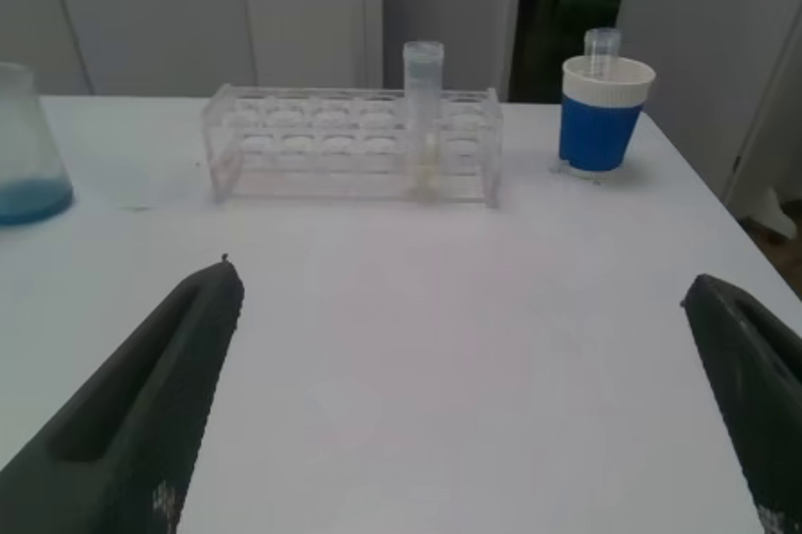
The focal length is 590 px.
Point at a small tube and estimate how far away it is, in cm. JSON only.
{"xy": [601, 40], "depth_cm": 51.5}
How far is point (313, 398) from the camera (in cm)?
32.5
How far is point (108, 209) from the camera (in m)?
0.481
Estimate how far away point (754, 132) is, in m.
1.510
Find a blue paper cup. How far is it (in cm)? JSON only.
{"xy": [601, 99], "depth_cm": 48.7}
